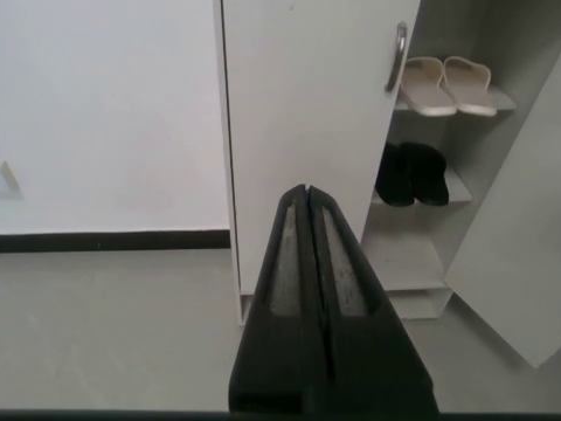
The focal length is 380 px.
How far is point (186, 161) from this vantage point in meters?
1.01

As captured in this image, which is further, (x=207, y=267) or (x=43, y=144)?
(x=207, y=267)

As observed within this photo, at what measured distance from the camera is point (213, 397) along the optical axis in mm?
903

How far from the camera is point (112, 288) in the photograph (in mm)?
1101

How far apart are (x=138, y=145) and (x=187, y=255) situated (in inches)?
15.33

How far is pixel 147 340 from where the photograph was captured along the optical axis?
0.99 metres

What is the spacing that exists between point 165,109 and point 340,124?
0.48 metres

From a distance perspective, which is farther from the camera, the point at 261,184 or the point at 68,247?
the point at 68,247

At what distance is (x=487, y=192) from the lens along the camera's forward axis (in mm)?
814

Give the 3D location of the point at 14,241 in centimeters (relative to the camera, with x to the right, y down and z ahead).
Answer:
(-81.2, 9.5, 113.7)

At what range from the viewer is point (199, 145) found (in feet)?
3.22

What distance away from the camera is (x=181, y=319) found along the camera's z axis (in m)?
1.04

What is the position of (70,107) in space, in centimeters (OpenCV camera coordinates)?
(-49.4, -24.3, 88.4)

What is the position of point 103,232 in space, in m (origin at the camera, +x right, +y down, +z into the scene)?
(-0.539, 0.066, 1.144)

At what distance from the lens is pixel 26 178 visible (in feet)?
3.28

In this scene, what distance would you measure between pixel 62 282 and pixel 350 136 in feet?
3.12

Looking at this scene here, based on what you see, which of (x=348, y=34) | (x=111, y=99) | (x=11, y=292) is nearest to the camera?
(x=348, y=34)

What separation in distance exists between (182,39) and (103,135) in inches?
12.59

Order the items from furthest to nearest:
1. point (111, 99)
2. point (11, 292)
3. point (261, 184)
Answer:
point (11, 292), point (111, 99), point (261, 184)

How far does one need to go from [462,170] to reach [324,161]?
1.419 ft

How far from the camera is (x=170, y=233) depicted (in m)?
1.17

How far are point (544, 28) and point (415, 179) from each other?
1.201 feet
